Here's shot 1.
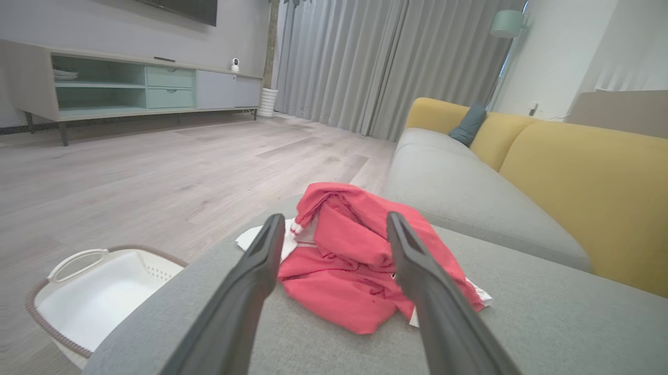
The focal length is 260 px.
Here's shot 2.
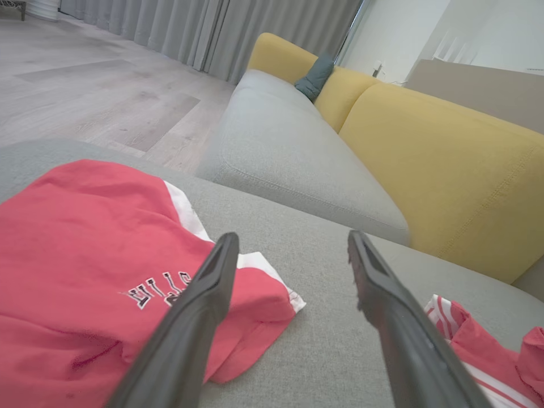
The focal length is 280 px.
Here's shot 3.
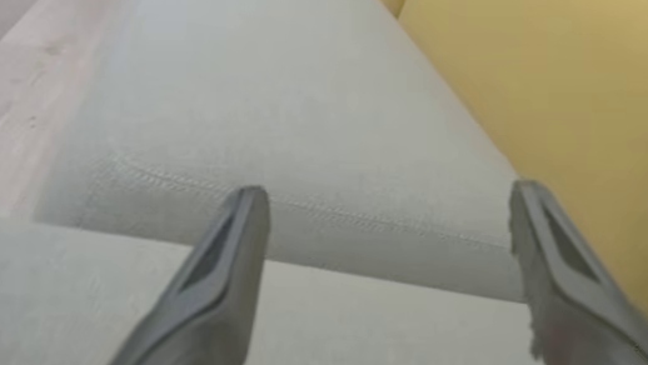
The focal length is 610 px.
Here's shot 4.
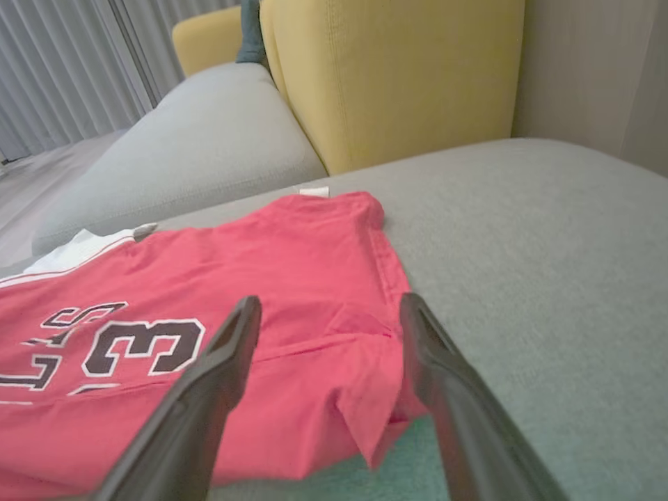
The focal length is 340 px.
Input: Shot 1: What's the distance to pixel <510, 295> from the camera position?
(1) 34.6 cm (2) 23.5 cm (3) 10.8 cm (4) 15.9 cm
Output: (1) 34.6 cm
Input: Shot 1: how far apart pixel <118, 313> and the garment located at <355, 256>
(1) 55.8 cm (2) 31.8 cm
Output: (1) 55.8 cm
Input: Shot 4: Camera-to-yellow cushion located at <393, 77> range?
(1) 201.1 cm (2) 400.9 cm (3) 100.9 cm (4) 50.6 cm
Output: (4) 50.6 cm
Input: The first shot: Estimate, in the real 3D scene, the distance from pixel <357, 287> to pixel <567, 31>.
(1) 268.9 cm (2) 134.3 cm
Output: (1) 268.9 cm
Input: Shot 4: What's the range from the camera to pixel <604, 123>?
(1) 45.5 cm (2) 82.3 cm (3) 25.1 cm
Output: (1) 45.5 cm
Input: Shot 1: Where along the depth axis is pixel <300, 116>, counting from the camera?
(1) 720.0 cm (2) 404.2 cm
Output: (2) 404.2 cm
